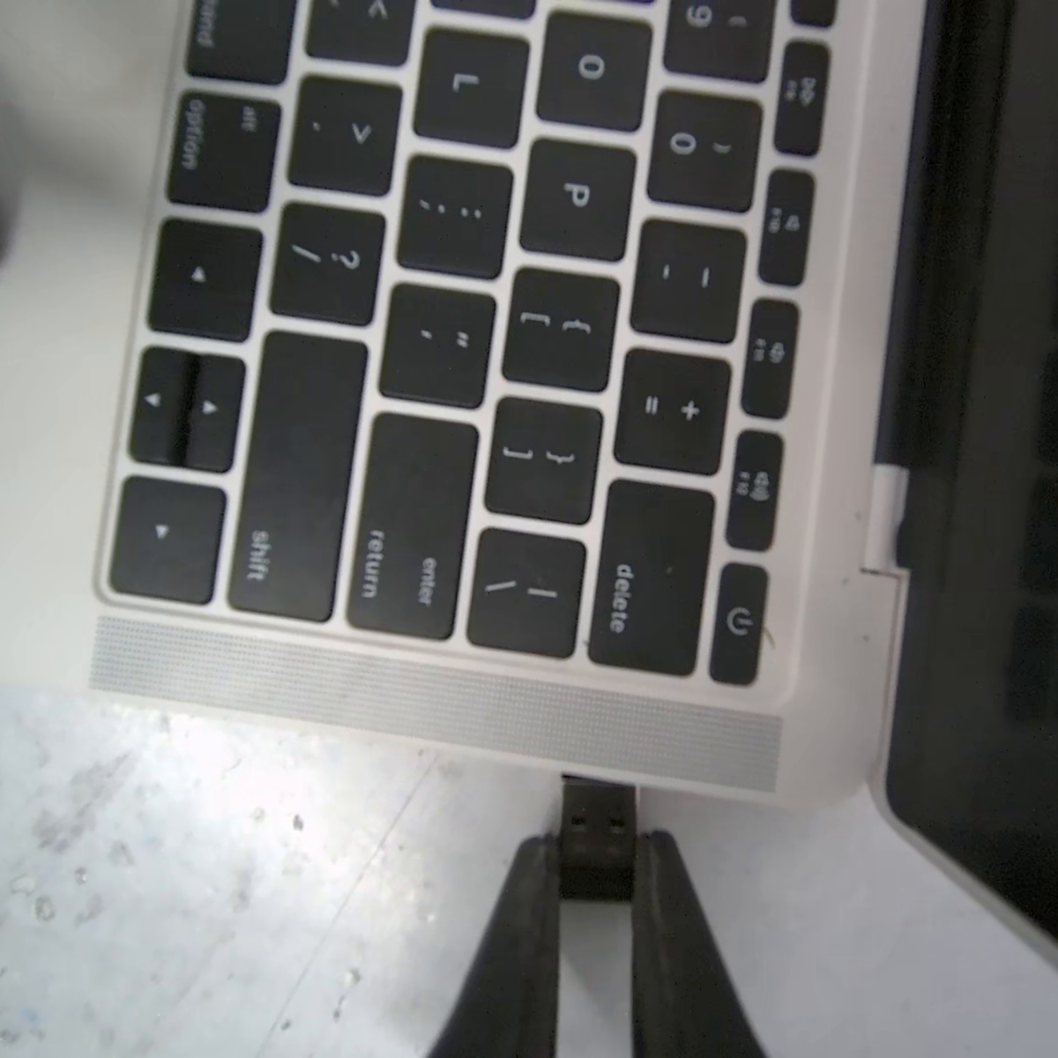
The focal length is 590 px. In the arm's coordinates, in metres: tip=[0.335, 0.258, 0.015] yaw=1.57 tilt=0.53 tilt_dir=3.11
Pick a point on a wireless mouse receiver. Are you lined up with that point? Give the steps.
Wireless mouse receiver: at (599, 837)
Going straight down, the gripper lands at: (599, 867)
Offset right in the image ≈ 0.000 m
Offset up in the image ≈ 0.006 m
Image right, in the arm's axes = (cos(yaw), sin(yaw)) = (cos(1.57), sin(1.57)) = (0.001, 1.000)
Image up, in the arm's axes = (-sin(yaw), cos(yaw)) = (-1.000, 0.001)
Move = offset right × image right + offset up × image up = 0.000 × (0.001, 1.000) + 0.006 × (-1.000, 0.001) = (-0.006, 0.000) m
Target = tip + move = (0.335, 0.258) + (-0.006, 0.000) = (0.329, 0.258) m
Length of the move = √((-0.006)² + 0.000²) = 0.006 m
Lined up (within 0.02 m)? 0.006 < 0.02, so yes
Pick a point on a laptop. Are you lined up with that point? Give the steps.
Laptop: at (430, 705)
Going straight down, the gripper lands at: (599, 867)
Offset right in the image ≈ -0.026 m
Offset up in the image ≈ 0.025 m
Image right, in the arm's axes = (cos(yaw), sin(yaw)) = (cos(1.57), sin(1.57)) = (0.001, 1.000)
Image up, in the arm's axes = (-sin(yaw), cos(yaw)) = (-1.000, 0.001)
Move = offset right × image right + offset up × image up = -0.026 × (0.001, 1.000) + 0.025 × (-1.000, 0.001) = (-0.025, -0.026) m
Target = tip + move = (0.335, 0.258) + (-0.025, -0.026) = (0.310, 0.232) m
Length of the move = √((-0.025)² + (-0.026)²) = 0.036 m
Lined up (within 0.02 m)? 0.036 ≥ 0.02, so no
